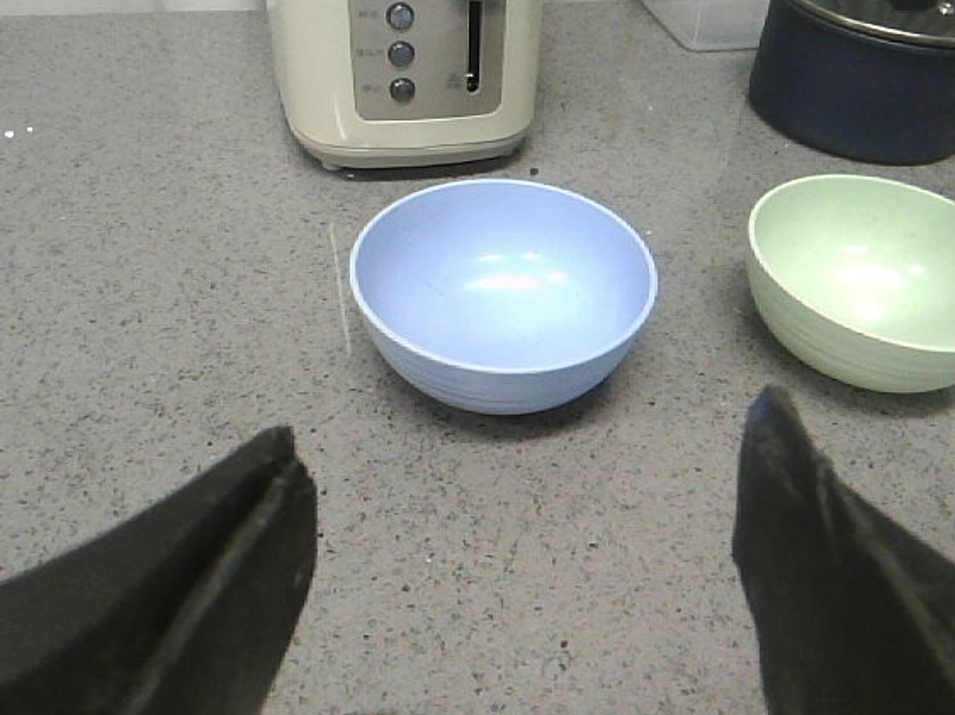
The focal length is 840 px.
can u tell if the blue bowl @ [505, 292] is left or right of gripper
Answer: left
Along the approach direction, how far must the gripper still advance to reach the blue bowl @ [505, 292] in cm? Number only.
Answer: 29.4
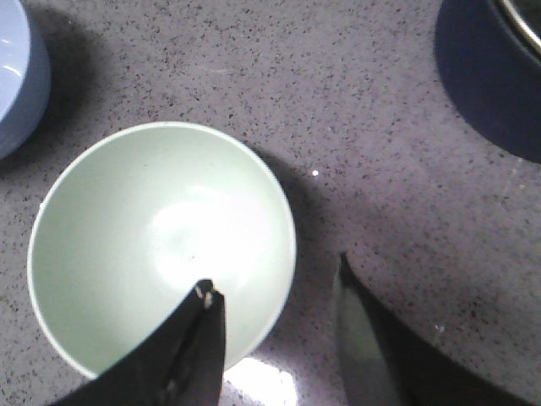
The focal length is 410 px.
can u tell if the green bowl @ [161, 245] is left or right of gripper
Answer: left
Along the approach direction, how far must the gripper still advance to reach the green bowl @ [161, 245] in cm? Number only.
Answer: 12.7
